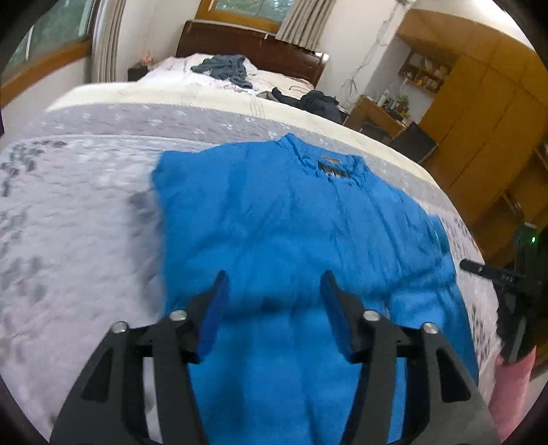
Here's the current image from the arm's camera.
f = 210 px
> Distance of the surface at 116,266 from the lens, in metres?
0.149 m.
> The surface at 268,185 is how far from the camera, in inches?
8.9 in.
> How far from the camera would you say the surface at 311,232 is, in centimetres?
20.3 cm.
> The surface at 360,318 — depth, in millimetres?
77 mm.
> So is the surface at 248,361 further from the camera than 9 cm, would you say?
Yes.
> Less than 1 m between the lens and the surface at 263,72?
No.
